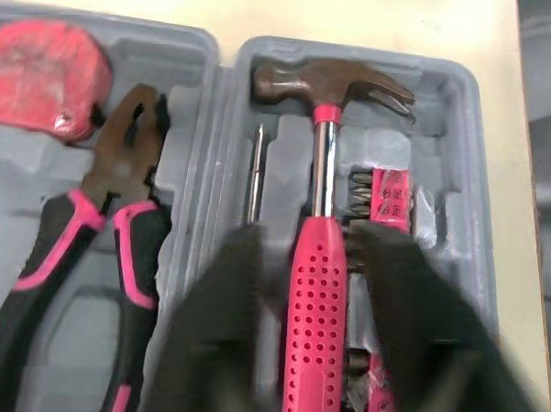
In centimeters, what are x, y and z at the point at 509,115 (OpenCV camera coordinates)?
(12.3, -4.8, 18.8)

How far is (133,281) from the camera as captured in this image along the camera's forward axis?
139 millimetres

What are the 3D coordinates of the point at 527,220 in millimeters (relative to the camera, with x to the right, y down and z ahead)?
(121, 7, 171)

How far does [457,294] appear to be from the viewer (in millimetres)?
71

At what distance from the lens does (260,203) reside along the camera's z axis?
15.3 centimetres

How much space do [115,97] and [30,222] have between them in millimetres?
66

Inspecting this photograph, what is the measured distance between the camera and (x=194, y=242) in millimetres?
143

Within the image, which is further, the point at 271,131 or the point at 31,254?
the point at 271,131

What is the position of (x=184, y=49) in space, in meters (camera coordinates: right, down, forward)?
(-0.043, -0.075, 0.172)

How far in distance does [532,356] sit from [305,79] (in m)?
0.16

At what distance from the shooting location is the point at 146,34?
17.1 cm

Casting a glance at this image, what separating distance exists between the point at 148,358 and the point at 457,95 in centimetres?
18.0

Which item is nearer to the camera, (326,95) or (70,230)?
(70,230)

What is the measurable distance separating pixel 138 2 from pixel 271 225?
0.473ft

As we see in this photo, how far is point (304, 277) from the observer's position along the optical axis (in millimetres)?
144

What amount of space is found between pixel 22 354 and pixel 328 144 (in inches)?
5.71

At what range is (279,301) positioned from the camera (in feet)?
0.48

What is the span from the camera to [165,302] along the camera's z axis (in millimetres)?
136

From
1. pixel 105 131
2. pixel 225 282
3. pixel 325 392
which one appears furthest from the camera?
pixel 105 131

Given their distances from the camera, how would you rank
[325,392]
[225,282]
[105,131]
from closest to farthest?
[225,282] → [325,392] → [105,131]

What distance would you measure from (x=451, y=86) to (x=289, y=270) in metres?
0.12

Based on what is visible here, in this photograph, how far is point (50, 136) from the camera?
156 mm

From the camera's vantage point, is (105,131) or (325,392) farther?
(105,131)
